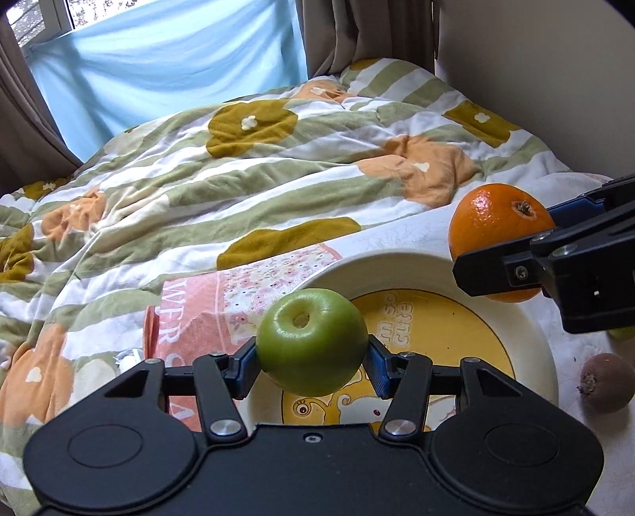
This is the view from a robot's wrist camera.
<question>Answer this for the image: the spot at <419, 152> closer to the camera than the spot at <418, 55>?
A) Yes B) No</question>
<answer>A)</answer>
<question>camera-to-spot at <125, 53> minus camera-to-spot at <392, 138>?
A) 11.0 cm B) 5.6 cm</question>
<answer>A)</answer>
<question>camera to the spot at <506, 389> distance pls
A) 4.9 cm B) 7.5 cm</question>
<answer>B)</answer>
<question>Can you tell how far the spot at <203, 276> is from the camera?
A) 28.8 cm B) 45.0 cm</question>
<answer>A)</answer>
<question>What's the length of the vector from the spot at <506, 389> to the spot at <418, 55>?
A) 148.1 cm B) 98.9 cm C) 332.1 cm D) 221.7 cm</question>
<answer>A)</answer>
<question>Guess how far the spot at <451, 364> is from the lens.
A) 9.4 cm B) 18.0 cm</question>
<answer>B)</answer>
